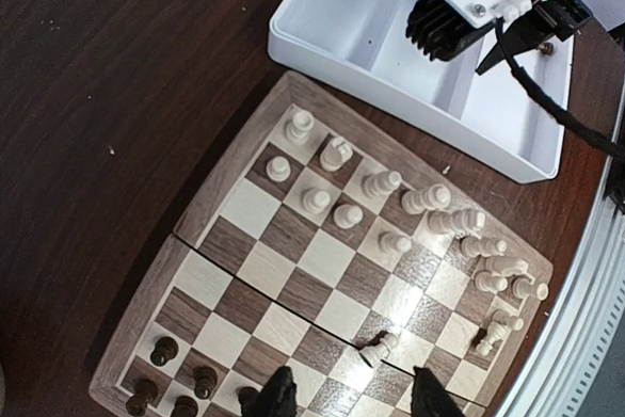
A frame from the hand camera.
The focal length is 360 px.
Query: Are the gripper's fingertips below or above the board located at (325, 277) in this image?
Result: below
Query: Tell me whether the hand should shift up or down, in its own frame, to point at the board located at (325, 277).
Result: down
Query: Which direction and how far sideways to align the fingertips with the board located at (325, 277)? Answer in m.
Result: left by 0.020m
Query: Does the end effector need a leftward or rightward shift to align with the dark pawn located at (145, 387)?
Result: left
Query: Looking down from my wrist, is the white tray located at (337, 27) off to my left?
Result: yes
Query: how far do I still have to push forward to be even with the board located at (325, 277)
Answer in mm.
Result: about 133mm
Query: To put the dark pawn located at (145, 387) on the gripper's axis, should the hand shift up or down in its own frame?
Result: down
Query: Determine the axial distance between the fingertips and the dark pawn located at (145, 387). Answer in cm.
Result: about 5.7cm
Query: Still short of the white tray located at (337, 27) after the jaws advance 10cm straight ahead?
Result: yes
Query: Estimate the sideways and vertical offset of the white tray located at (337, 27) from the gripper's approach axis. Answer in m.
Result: left by 0.016m; up by 0.103m
